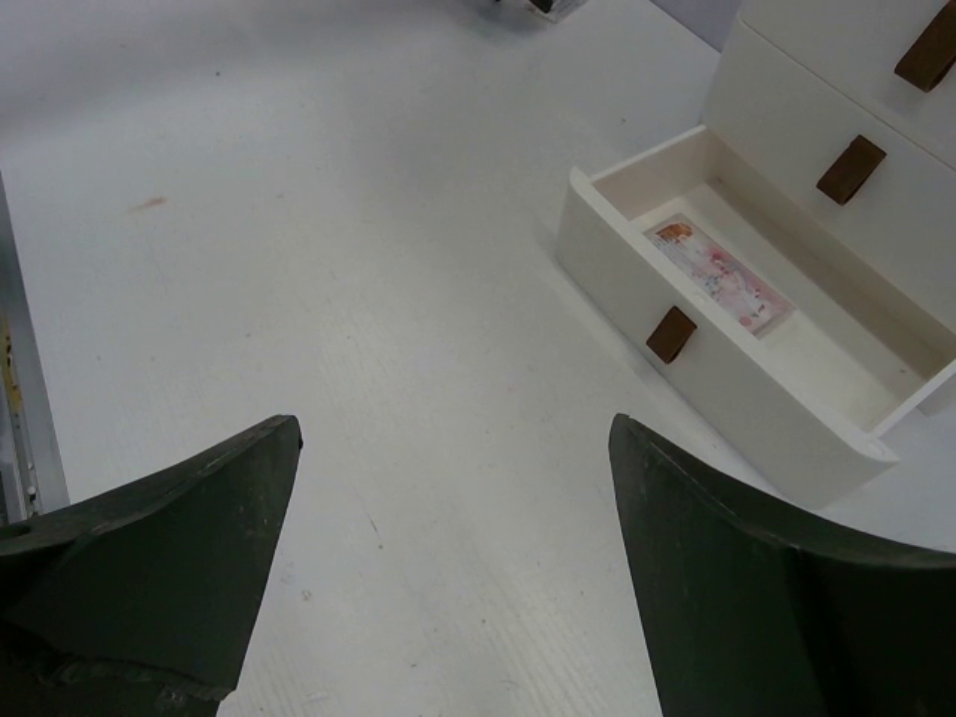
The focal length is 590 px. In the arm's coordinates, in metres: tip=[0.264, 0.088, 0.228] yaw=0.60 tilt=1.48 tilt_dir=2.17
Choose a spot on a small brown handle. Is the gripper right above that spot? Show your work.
Small brown handle: pixel (861, 157)
Going straight down, the gripper lands at: (445, 610)
Error right in the image ≈ 0.234 m
Error up in the image ≈ 0.227 m
Image right, in the arm's axes = (cos(yaw), sin(yaw)) = (cos(0.60), sin(0.60)) = (0.825, 0.565)
Image up, in the arm's axes = (-sin(yaw), cos(yaw)) = (-0.565, 0.825)
Move = error right × image right + error up × image up = 0.234 × (0.825, 0.565) + 0.227 × (-0.565, 0.825) = (0.065, 0.319) m
Target = tip + move = (0.264, 0.088) + (0.065, 0.319) = (0.329, 0.407) m
Distance to move = √(0.065² + 0.319²) = 0.326 m
Lined up (within 0.02 m)? 0.326 ≥ 0.02, so no
